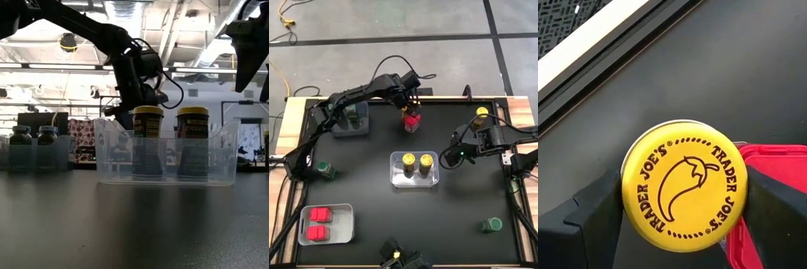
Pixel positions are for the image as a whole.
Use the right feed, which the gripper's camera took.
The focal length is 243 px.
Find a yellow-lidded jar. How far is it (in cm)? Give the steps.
Position in the image: (685, 185)
Edge pixels: (680, 119), (689, 252)
Span in the image = √((689 - 680)² + (252 - 119)²) = 133 px
Physical span ≈ 4.9 cm
Distance = focal length · physical span / span in the image = 243 · 4.9 / 133 = 9.0 cm
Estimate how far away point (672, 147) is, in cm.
8.6
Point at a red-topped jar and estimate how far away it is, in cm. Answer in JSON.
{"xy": [781, 168], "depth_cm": 11.6}
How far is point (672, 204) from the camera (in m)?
0.087
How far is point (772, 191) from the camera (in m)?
0.077
